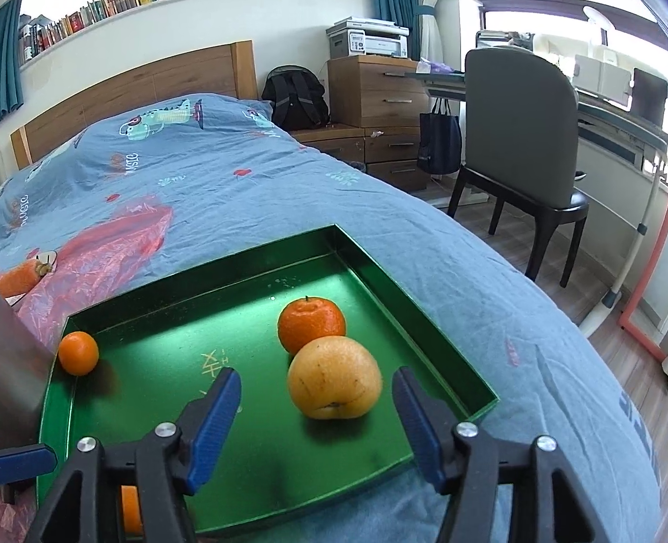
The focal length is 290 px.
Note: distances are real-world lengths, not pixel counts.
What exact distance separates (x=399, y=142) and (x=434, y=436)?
1720 mm

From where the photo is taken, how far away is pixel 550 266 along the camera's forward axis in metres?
1.160

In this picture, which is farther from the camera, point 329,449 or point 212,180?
point 212,180

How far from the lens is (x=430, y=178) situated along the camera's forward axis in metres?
1.766

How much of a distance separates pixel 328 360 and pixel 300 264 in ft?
0.531

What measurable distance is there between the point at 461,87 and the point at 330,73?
0.880 metres

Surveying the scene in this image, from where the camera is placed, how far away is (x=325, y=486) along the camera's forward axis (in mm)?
127

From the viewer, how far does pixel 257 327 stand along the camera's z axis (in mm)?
228

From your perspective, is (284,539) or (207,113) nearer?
(284,539)

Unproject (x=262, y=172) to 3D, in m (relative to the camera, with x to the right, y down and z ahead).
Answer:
(-0.149, -0.212, 0.580)

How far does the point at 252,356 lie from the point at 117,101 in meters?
1.719

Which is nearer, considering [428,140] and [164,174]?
[164,174]

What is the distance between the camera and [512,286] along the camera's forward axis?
0.821 ft

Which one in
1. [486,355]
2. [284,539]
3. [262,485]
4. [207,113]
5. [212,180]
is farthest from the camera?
[207,113]

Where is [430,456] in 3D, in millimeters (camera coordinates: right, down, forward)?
(29, 52, 68)

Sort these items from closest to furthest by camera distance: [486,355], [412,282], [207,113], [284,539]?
[284,539], [486,355], [412,282], [207,113]

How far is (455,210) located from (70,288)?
45.60 inches

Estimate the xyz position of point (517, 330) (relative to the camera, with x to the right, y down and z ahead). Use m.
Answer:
(0.146, 0.043, 0.194)

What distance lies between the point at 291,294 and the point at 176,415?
14.2cm

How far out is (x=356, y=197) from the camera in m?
0.425

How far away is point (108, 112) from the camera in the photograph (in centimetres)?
105.7

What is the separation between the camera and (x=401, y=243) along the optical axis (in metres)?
0.306

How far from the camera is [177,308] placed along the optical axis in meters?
0.247
